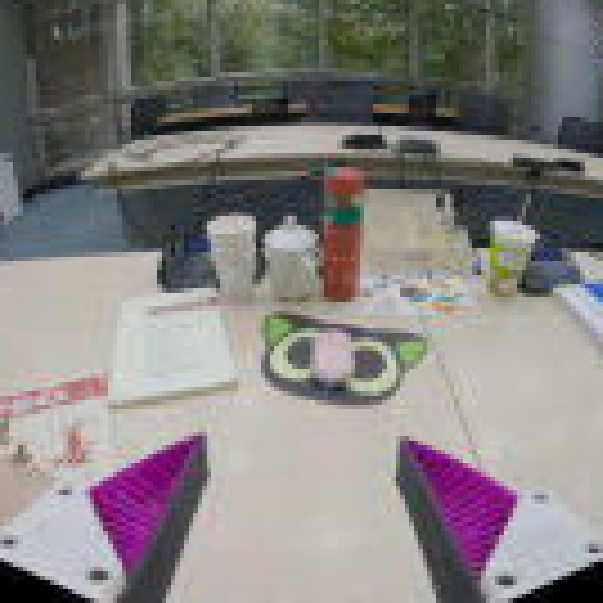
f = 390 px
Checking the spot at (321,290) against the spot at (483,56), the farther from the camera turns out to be the spot at (483,56).
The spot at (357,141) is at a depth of 5.6 feet.
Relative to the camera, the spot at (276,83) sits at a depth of 14.8 feet.
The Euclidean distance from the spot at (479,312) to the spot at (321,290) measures 0.9 feet.
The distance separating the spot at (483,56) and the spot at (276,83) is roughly 10.1 feet.
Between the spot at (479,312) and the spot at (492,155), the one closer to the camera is the spot at (479,312).
